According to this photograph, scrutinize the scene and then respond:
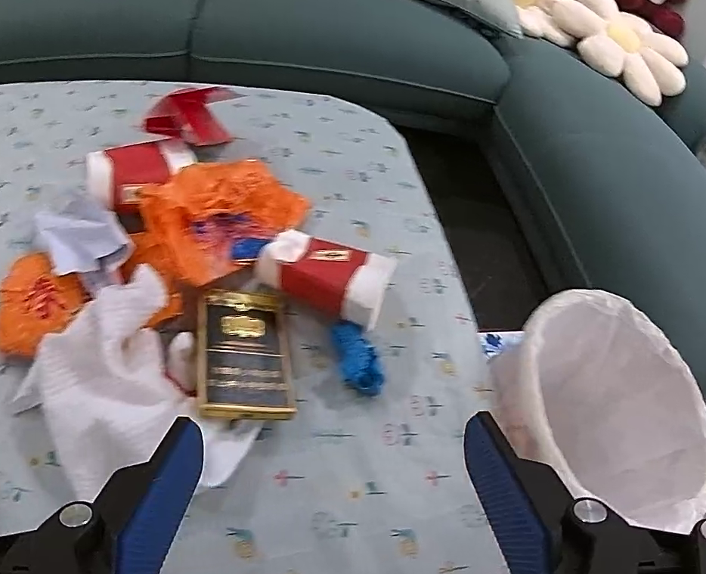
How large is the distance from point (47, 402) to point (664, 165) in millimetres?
1141

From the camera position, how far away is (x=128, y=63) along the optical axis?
2.433 feet

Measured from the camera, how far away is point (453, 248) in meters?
1.091

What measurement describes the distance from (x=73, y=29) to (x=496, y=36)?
988mm

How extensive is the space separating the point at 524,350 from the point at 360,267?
0.139 m

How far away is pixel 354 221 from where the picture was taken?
0.401m

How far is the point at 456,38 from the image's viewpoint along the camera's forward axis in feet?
3.049

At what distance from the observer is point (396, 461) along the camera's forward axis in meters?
0.280

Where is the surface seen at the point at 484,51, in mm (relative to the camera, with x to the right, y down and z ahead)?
(308, -545, 951)

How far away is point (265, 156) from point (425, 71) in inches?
24.93

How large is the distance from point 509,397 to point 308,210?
8.57 inches

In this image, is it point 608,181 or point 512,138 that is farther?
point 512,138

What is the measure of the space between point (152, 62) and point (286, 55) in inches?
10.25

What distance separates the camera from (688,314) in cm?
58.9

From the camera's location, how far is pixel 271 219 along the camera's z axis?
0.365 m

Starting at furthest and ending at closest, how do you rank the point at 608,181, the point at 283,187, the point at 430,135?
the point at 430,135 > the point at 608,181 > the point at 283,187

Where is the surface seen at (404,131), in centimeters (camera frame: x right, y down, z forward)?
(15.6, -46.7, 134.0)

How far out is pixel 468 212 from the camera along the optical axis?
119.7 cm

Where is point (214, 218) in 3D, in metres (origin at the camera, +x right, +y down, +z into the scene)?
(-0.100, -0.050, 0.326)

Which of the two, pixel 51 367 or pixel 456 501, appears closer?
pixel 51 367

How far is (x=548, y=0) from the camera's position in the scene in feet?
3.979

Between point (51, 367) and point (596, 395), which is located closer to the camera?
point (51, 367)

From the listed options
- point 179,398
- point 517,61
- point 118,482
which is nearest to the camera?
point 118,482
